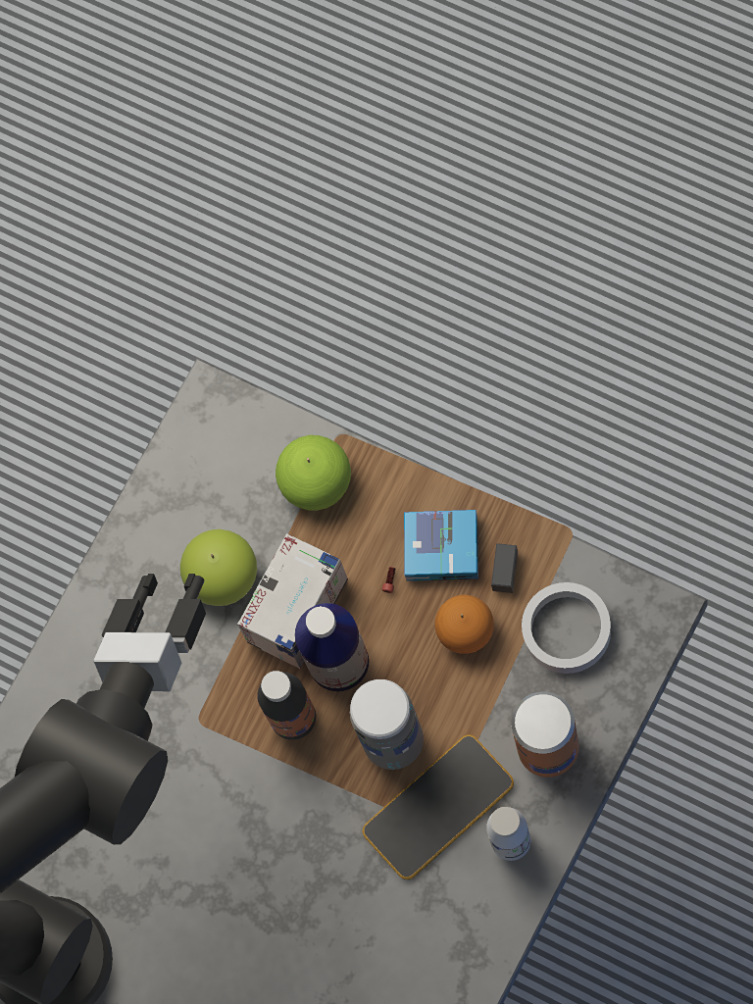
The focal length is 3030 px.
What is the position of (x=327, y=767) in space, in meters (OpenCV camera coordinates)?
(-0.052, 0.287, 3.271)

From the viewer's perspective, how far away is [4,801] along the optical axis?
2737 mm

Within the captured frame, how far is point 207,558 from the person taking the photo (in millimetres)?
3276

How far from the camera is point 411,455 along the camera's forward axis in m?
4.291

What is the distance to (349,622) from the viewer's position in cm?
318.4

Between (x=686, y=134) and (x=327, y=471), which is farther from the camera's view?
(x=686, y=134)

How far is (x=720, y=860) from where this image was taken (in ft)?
13.362

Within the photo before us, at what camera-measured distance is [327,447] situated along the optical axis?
330.9 centimetres

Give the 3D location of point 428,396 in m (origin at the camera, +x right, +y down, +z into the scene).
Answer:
(0.075, -0.150, 4.315)

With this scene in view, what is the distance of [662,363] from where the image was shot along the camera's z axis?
4.295 m

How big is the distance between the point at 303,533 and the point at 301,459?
3.86 inches

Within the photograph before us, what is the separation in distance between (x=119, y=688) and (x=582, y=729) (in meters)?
0.610

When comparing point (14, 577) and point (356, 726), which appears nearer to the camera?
point (356, 726)

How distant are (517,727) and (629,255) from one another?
136.4 cm

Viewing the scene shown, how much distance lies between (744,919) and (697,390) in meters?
0.753

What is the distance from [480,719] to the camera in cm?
327.0

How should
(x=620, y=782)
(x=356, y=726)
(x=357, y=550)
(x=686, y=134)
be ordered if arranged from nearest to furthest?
1. (x=356, y=726)
2. (x=357, y=550)
3. (x=620, y=782)
4. (x=686, y=134)
